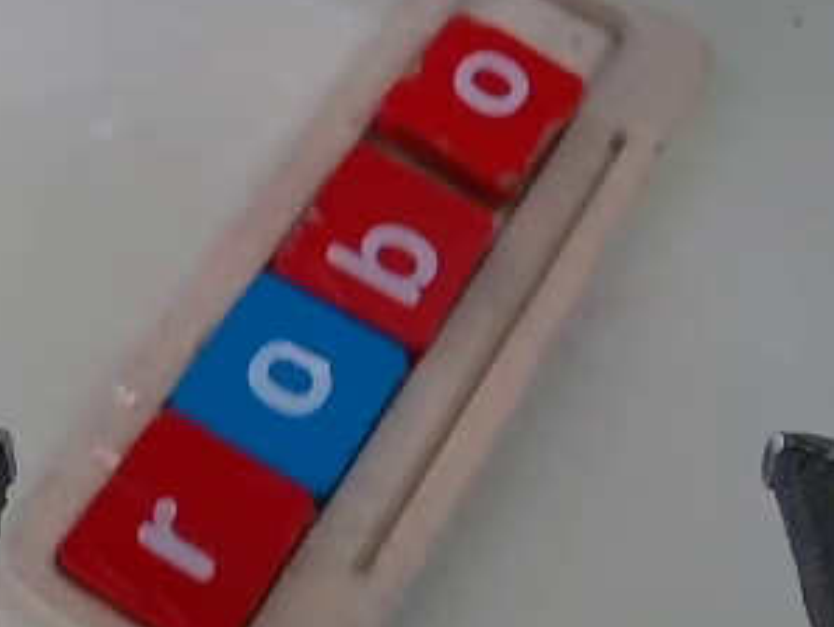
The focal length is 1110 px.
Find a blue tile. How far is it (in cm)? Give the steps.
Position in the image: (295, 384)
Opposite edges: (217, 333), (371, 430)
Size in pixels = sqrt((371 - 217)^2 + (430 - 333)^2) = 182 px
Physical size ≈ 3.1 cm
Depth = focal length * physical size / size in pixels = 1110 * 3.1 / 182 = 18.9 cm
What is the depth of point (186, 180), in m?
0.20
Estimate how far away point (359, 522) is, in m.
0.18
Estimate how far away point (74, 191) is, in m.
0.20
